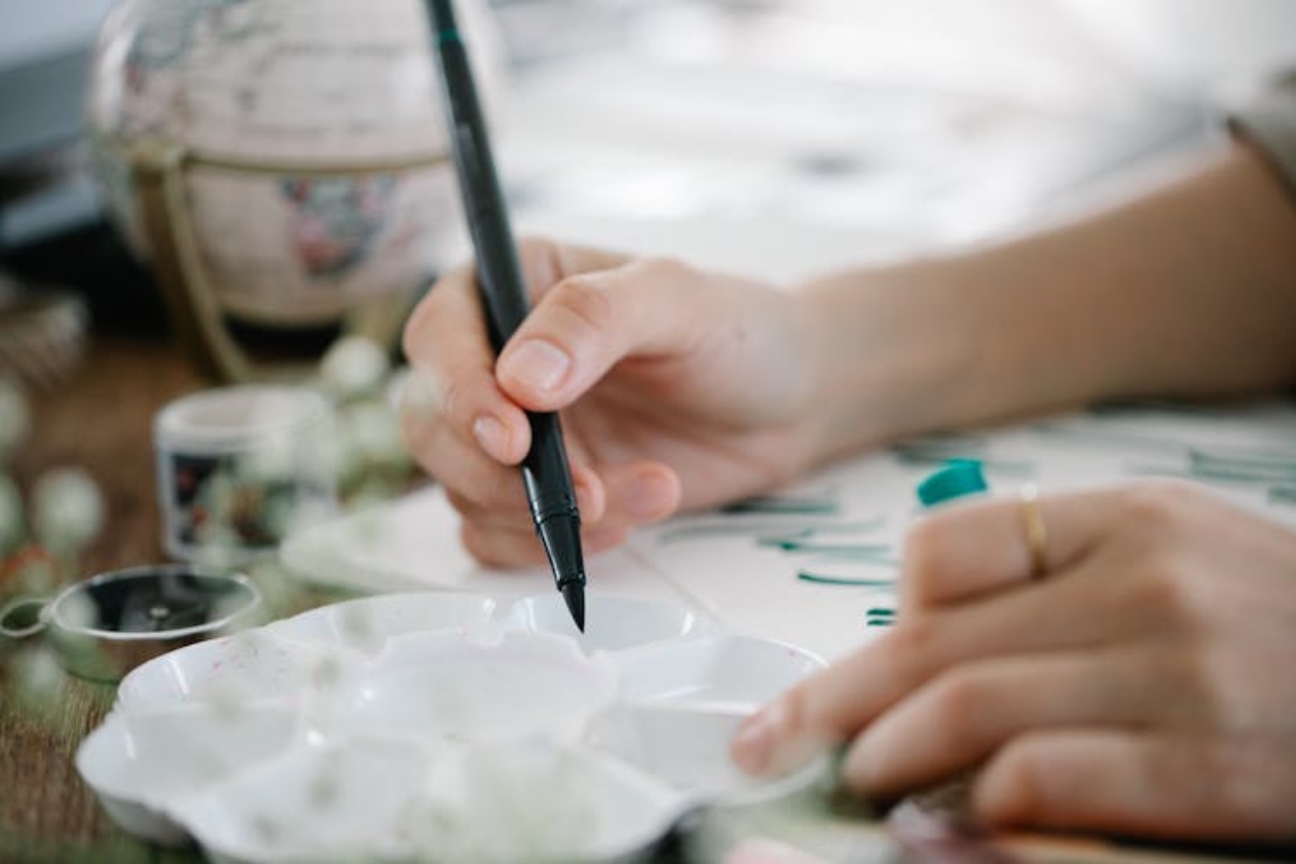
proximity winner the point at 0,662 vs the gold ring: The gold ring.
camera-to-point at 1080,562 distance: 19.6 inches.
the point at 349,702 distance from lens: 19.9 inches.
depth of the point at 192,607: 23.4 inches.
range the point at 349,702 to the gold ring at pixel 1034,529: 5.8 inches.
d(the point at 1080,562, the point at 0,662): 10.2 inches.
